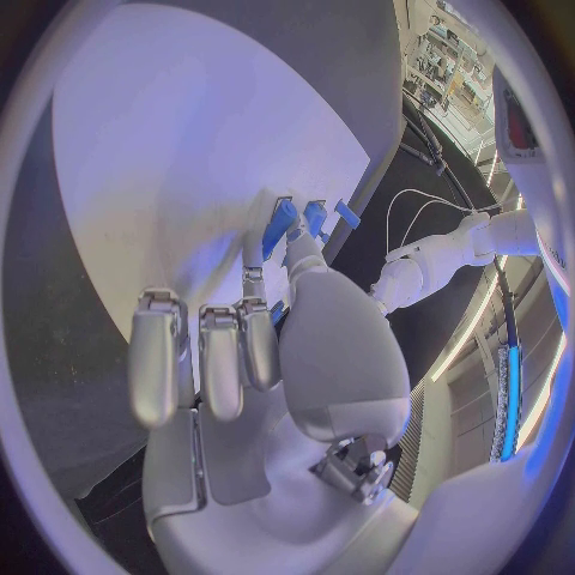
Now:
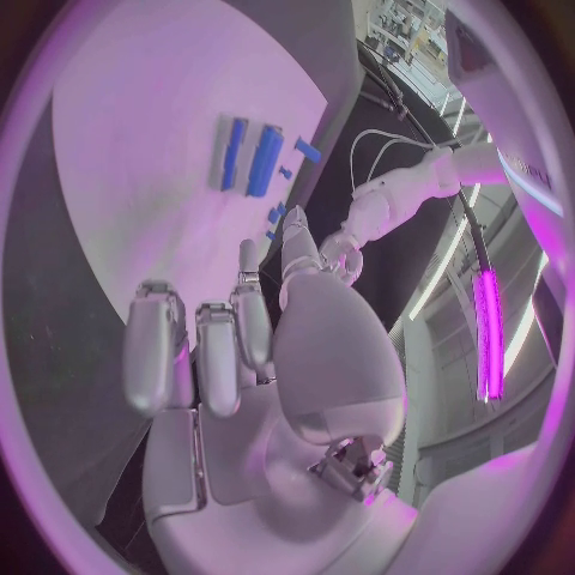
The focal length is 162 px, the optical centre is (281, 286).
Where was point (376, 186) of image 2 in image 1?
[411, 251]
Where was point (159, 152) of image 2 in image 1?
[195, 229]
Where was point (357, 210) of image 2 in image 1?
[389, 275]
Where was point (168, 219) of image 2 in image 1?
[200, 287]
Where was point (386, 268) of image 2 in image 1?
[412, 330]
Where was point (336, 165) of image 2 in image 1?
[371, 220]
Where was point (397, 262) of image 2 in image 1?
[424, 325]
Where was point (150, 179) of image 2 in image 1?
[184, 253]
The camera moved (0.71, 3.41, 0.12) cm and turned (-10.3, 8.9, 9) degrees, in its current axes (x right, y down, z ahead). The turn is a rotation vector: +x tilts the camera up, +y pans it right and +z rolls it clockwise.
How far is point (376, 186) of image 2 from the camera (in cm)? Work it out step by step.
Match in image 1: (411, 251)
Lens distortion: too large to triangulate
Depth ≈ 33.4 cm
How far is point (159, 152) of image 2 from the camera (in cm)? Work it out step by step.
Match in image 1: (195, 229)
Lens distortion: too large to triangulate
Depth ≈ 6.9 cm
